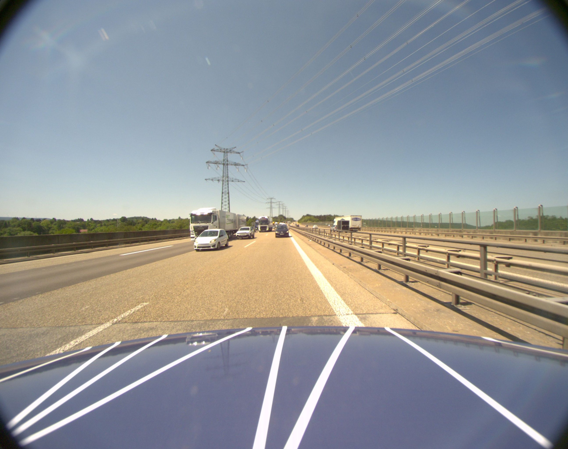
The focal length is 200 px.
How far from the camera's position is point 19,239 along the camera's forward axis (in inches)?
486

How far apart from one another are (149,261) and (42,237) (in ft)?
31.5

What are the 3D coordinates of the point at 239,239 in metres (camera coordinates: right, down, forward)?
(-5.62, 1.63, 24.44)

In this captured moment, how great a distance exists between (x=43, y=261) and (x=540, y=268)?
69.4ft

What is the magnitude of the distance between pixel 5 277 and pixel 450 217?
4123 cm

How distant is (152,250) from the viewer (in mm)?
16043

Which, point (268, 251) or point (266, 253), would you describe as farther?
point (268, 251)

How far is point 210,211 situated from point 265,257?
12895 mm

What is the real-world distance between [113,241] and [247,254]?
14.2 m

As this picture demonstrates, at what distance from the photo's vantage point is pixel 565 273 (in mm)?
3817

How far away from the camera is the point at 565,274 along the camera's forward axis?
3.84m

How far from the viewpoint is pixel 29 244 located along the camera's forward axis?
1284cm

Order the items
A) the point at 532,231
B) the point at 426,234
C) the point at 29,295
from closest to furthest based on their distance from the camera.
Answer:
the point at 29,295 < the point at 532,231 < the point at 426,234

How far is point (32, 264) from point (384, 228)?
5312 centimetres

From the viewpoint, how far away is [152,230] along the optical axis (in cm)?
2511

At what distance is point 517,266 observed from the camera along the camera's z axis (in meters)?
4.58

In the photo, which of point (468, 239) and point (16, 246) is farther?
point (468, 239)

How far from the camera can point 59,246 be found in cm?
1344

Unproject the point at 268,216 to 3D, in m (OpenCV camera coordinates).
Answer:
(-4.09, -2.49, 49.44)

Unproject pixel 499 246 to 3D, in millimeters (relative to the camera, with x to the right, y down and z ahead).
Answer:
(17501, 1627, 16264)

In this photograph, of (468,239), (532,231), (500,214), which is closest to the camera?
(532,231)

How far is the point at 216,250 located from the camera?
45.0 ft

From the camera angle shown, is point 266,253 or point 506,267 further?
point 266,253
